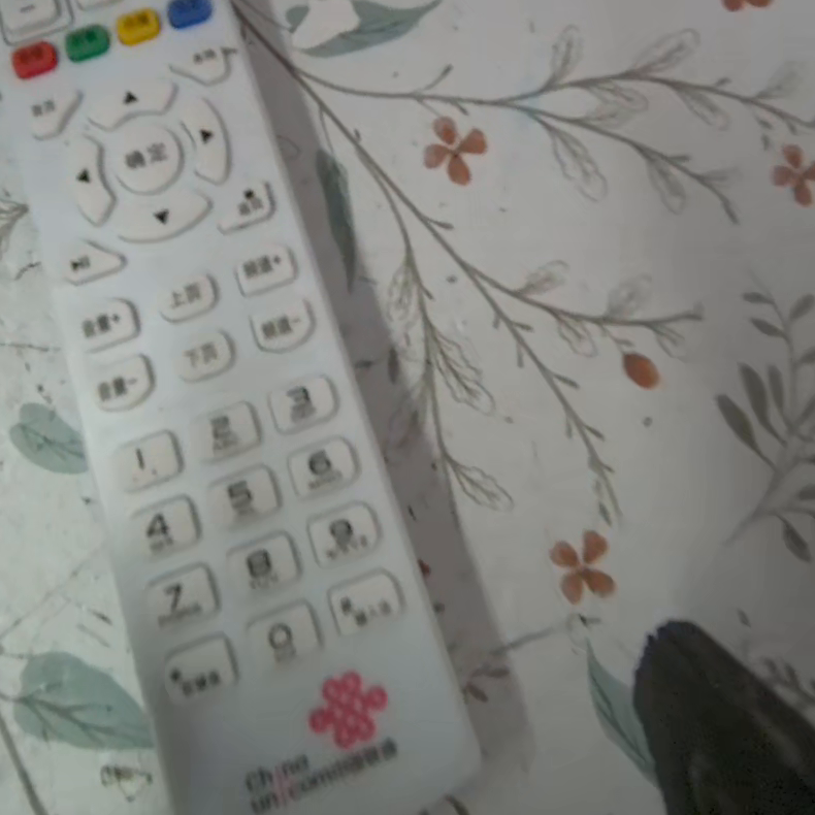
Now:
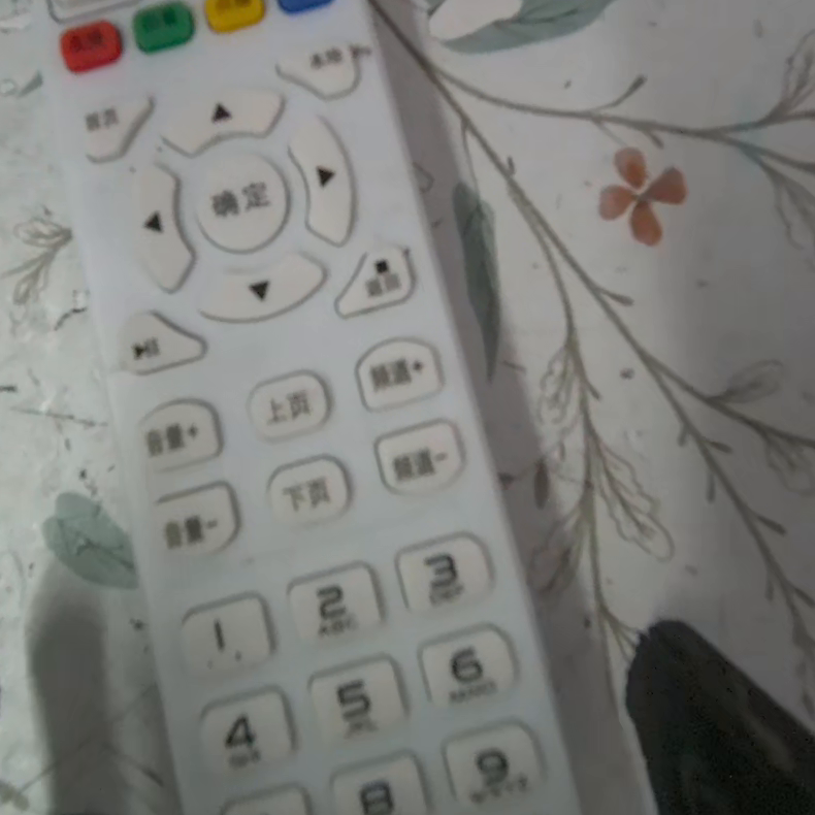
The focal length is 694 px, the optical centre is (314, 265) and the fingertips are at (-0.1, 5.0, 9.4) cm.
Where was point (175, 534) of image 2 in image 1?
[106, 391]
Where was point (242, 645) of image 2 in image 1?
[157, 464]
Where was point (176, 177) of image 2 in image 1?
[99, 145]
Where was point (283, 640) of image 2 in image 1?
[188, 461]
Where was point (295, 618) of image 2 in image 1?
[197, 445]
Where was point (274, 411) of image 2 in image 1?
[175, 298]
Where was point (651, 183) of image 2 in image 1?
[461, 140]
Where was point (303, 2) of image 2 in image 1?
[187, 20]
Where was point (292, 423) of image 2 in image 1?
[189, 307]
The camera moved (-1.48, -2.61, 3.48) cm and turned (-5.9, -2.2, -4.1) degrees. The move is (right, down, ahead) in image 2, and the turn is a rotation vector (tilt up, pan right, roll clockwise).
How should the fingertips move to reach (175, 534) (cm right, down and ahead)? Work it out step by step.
Same point in image 1: (106, 391)
Lens distortion: small
Corrected for the turn = (106, 391) rotated by (5.9, 2.2, 4.1) degrees = (131, 304)
Disparity in y = 304 − 534 = -230 px
Pixels from centre = 304 − 265 = 39 px
Depth = (focal length × move down − pixels from centre × move ahead) / disparity = (694 × (-2.61) − 39 × 3.48) / (-230) = (-1811.34 − 135.72) / (-230) = -1947.06 / (-230) = 8.5 cm
Right of the camera ≈ -1.7 cm
Down from the camera ≈ 3.1 cm
From the fingertips = (right, down, depth) − fingertips = (-1.7, 3.1, 8.5) − (-0.1, 5.0, 9.4) = (-1.6, -1.9, -0.9) cm
Between the fingers? no
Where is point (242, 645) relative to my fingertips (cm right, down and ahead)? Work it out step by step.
Same point in image 1: (157, 464)
Lens distortion: small
Corrected for the turn = (157, 464) rotated by (5.9, 2.2, 4.1) degrees = (177, 377)
Disparity in y = 377 − 645 = -268 px
Pixels from centre = 377 − 265 = 112 px
Depth = (focal length × move down − pixels from centre × move ahead) / disparity = (694 × (-2.61) − 112 × 3.48) / (-268) = (-1811.34 − 389.76) / (-268) = -2201.1 / (-268) = 8.2 cm
Right of the camera ≈ -0.9 cm
Down from the camera ≈ 4.2 cm
From the fingertips = (right, down, depth) − fingertips = (-0.9, 4.2, 8.2) − (-0.1, 5.0, 9.4) = (-0.8, -0.8, -1.2) cm
Between the fingers? maybe
